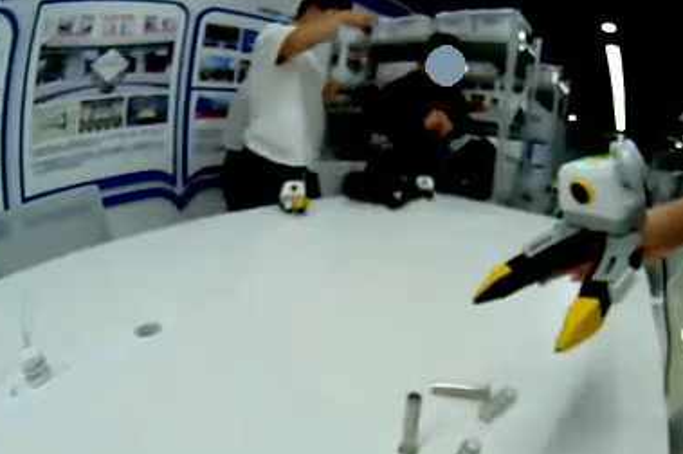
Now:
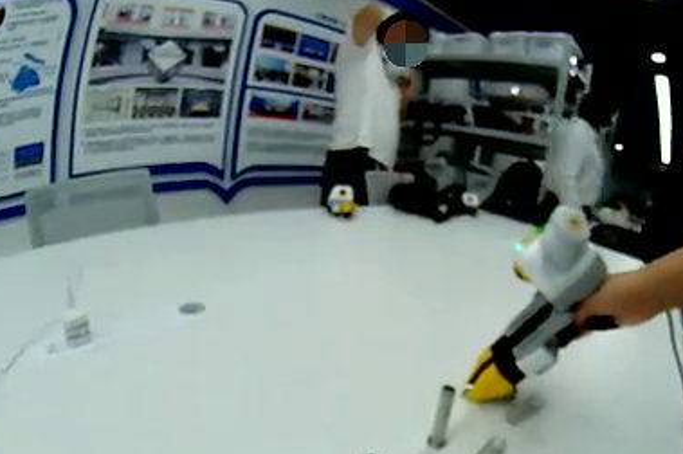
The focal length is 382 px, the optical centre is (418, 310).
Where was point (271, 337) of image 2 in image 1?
[229, 353]
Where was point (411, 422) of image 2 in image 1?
[379, 435]
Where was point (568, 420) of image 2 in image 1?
[544, 412]
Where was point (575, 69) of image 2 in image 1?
[524, 44]
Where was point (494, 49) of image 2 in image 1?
[441, 29]
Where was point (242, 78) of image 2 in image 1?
[187, 80]
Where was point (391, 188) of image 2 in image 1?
[344, 178]
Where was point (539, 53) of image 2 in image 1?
[487, 30]
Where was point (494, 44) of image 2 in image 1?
[441, 24]
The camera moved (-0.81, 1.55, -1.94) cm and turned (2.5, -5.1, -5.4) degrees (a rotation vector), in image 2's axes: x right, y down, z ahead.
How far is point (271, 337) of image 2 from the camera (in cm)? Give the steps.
Match in image 1: (229, 353)
Lens distortion: too large to triangulate
Estimated depth ≈ 43.0 cm
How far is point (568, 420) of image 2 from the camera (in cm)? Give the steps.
Match in image 1: (544, 412)
Lens distortion: too large to triangulate
Estimated depth ≈ 36.9 cm
